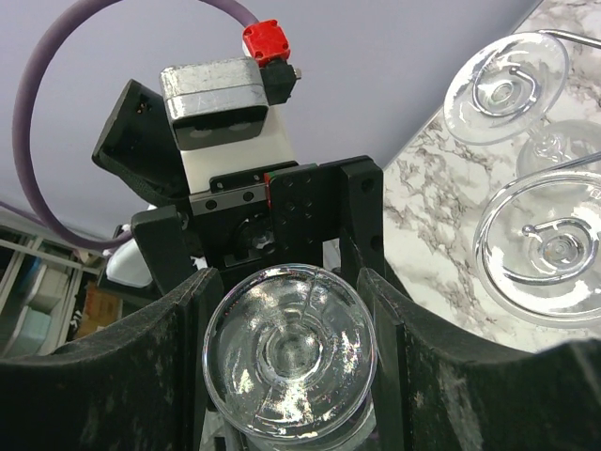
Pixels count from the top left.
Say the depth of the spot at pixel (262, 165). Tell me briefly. Measured from the camera, the spot at pixel (262, 165) is 198 millimetres away.
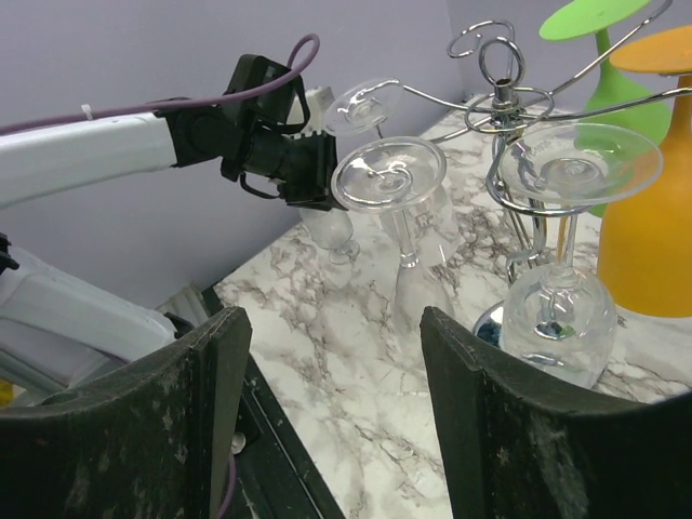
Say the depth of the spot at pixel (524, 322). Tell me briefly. Measured from the camera, the spot at pixel (524, 322) is 272 millimetres away.
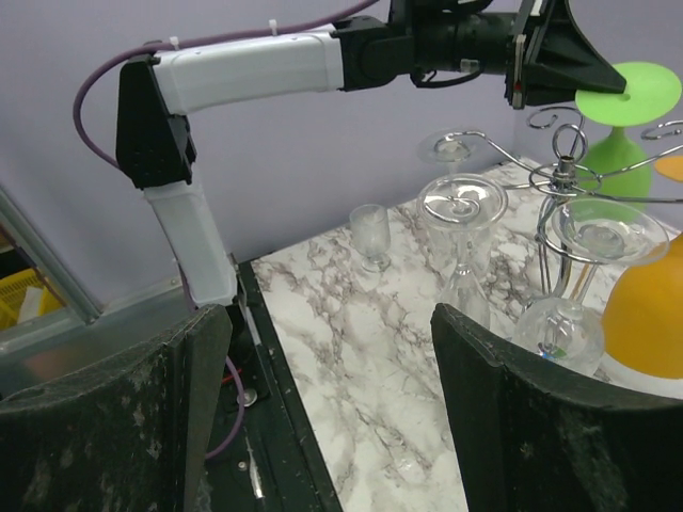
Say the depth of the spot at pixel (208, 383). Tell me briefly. Measured from the camera, the spot at pixel (208, 383) is 125 millimetres away.
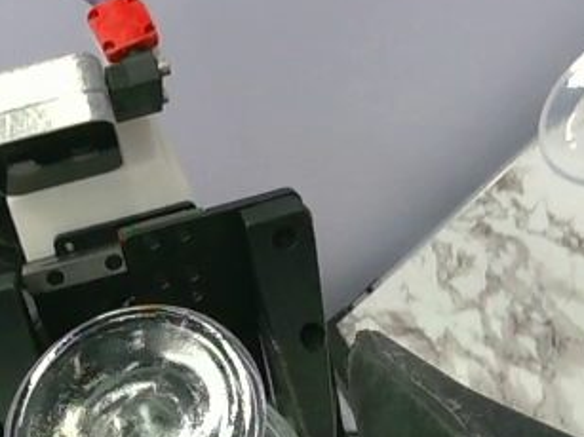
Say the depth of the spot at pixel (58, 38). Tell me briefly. Measured from the camera, the spot at pixel (58, 38) is 630 millimetres away.
